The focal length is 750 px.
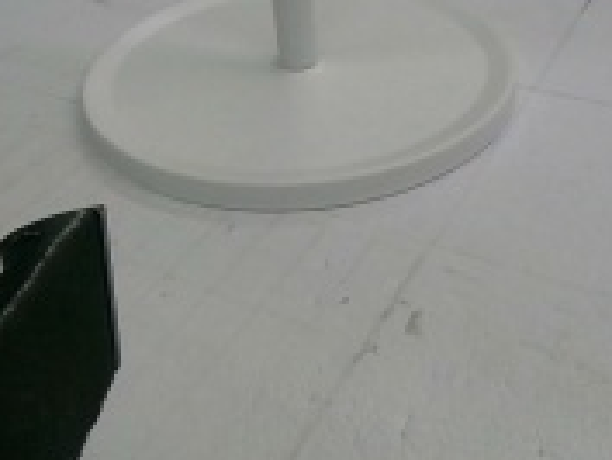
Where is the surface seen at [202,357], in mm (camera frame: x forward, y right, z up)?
(241, -33, -41)

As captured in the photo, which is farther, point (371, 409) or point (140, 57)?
point (140, 57)

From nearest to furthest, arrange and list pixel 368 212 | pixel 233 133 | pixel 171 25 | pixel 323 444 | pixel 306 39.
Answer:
pixel 323 444
pixel 368 212
pixel 233 133
pixel 306 39
pixel 171 25

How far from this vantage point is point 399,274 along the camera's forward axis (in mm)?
265

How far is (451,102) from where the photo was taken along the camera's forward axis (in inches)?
13.00

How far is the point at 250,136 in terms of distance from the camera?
1.045 ft

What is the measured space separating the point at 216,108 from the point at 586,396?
0.655 ft

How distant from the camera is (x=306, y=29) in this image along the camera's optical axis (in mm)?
351

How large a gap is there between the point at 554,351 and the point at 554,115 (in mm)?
140

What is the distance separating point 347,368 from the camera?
23.4cm

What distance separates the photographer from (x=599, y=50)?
381mm

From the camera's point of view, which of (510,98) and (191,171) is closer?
(191,171)

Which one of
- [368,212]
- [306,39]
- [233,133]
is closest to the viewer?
[368,212]

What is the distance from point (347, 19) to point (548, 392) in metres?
0.247

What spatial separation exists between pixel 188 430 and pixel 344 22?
0.254 metres

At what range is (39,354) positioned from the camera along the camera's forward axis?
7.8cm

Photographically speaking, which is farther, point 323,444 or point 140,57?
point 140,57

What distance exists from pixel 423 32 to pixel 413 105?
0.074 meters

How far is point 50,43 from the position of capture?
1.409ft

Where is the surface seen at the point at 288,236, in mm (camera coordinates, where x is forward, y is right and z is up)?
(284, -6, -2)

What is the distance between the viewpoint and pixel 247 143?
31.6cm

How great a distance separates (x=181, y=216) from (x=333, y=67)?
11.5 cm

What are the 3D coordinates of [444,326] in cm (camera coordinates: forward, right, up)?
(24.5, 4.5, -3.1)
